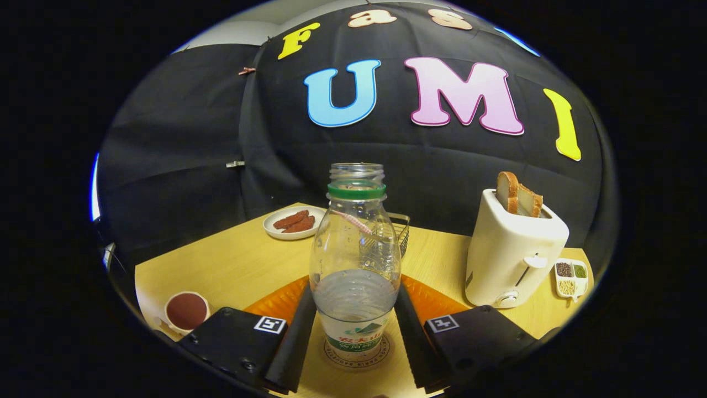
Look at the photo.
Prompt: How far away from the viewer does point (271, 207) sit?
Response: 889 millimeters

Prompt: How far away from the viewer does point (277, 187) sit?
Response: 822 millimeters

Prompt: How far away from the viewer does point (337, 286) sit?
Response: 94 millimeters

